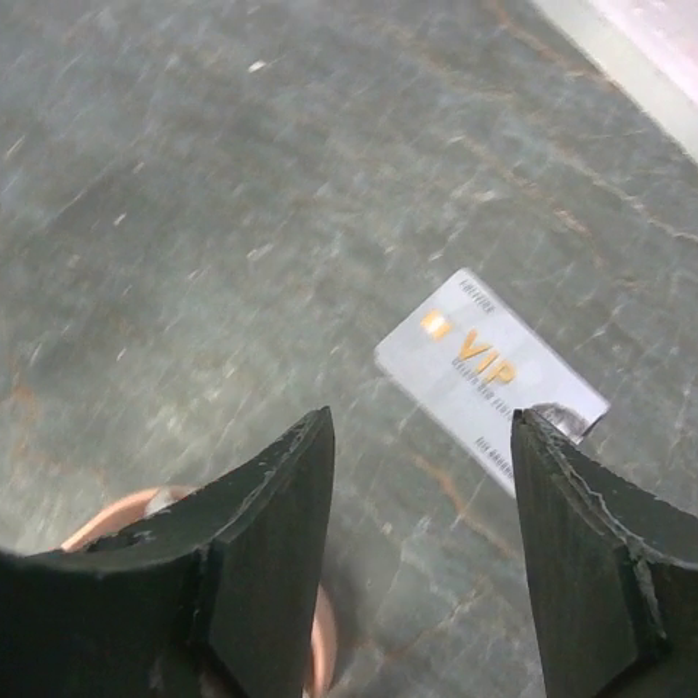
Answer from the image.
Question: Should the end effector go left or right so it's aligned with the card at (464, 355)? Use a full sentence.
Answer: With respect to the fingers, the card at (464, 355) is located on the right.

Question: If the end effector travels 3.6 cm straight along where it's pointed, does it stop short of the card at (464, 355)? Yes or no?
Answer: Yes.

